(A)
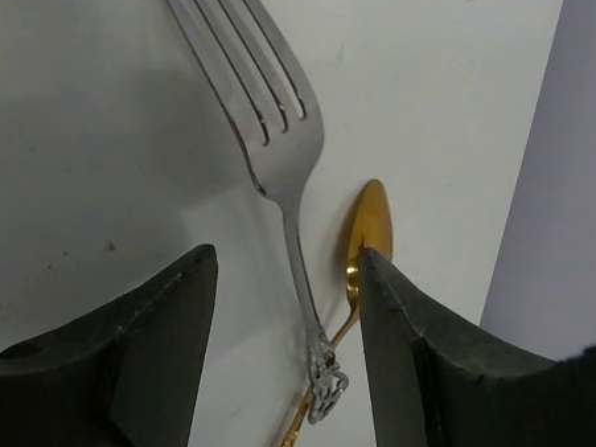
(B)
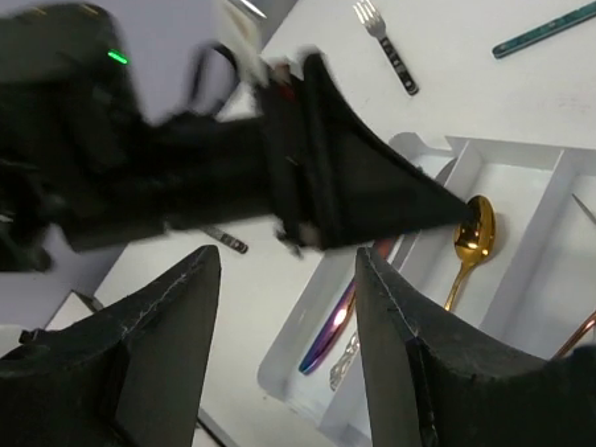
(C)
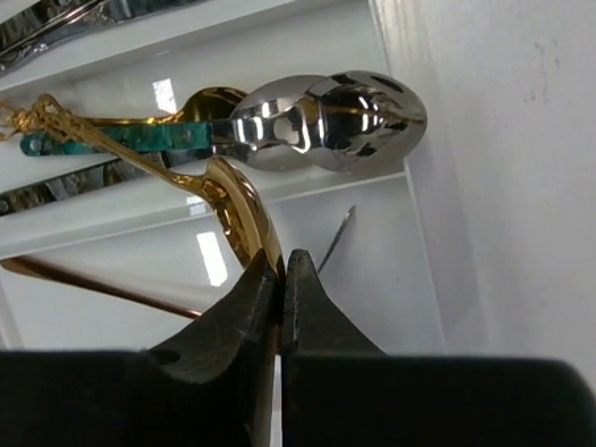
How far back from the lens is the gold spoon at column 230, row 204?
roughly 0.156 m

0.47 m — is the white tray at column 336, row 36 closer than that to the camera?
yes

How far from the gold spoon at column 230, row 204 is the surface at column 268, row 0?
roughly 0.125 m

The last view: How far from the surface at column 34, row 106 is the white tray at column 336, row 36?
roughly 0.159 m

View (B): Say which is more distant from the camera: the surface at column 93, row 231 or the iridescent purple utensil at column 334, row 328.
the iridescent purple utensil at column 334, row 328

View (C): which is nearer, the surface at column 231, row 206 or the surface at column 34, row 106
the surface at column 231, row 206

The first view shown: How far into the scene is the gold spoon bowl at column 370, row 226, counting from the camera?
roughly 0.211 m

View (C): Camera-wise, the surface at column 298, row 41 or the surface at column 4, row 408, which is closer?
the surface at column 4, row 408

